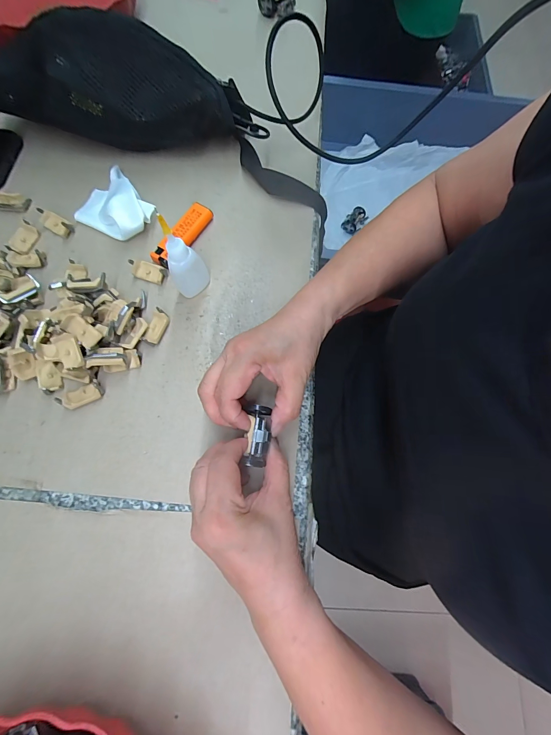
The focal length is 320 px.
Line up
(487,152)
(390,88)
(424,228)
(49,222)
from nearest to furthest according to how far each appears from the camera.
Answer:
(487,152) < (424,228) < (49,222) < (390,88)

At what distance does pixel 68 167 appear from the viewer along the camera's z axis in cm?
37.5

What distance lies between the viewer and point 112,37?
30.6cm

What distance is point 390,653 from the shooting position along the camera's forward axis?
81.8 centimetres

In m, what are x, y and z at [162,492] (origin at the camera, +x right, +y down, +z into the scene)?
(-0.097, 0.107, 0.271)

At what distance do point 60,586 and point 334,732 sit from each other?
0.22 metres

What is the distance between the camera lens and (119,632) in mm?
241

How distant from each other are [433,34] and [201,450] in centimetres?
92.8

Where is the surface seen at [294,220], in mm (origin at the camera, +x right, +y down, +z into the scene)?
(22, -167, 358)

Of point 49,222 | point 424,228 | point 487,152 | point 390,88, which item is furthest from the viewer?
point 390,88

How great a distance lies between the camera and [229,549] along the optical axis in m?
0.20

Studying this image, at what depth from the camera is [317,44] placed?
321 mm

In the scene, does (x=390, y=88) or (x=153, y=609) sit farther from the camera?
(x=390, y=88)

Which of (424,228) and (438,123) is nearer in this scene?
(424,228)

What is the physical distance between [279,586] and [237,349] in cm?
16.2

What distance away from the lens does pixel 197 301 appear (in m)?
0.32

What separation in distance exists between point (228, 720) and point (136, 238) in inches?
16.75

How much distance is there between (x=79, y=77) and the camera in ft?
1.00

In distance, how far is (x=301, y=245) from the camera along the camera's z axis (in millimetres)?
350

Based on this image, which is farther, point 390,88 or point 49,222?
point 390,88

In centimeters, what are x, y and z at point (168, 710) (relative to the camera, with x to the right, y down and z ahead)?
(-7.7, 24.8, 22.8)

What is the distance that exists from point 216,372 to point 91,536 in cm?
17.0

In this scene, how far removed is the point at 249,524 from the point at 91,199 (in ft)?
1.24
